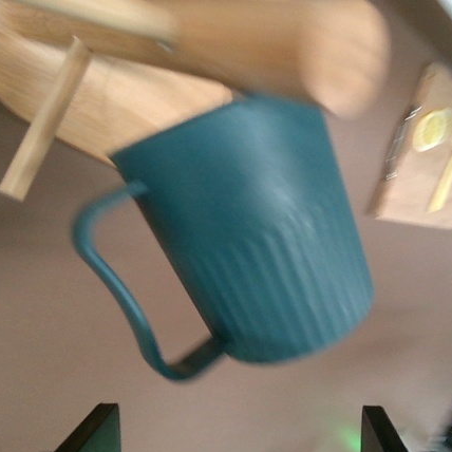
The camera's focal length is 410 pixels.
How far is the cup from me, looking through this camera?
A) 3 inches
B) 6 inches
B
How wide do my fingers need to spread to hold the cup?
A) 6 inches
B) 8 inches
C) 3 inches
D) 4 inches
D
